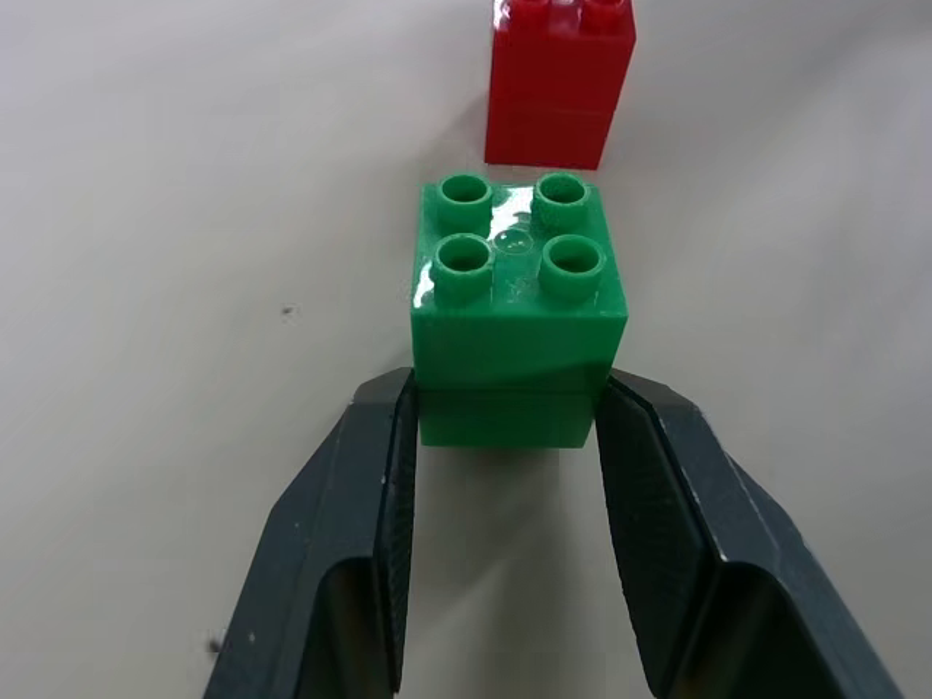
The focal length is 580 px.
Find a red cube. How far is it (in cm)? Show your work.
Pixel: (558, 88)
Edge pixels: (490, 78), (623, 86)
Span in the image = √((623 − 490)² + (86 − 78)²) = 133 px
True span ≈ 3.4 cm
Depth = focal length × true span ÷ span in the image = 580 × 3.4 ÷ 133 = 14.8 cm
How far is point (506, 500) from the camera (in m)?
0.107
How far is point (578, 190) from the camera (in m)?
0.100
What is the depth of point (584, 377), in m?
0.095
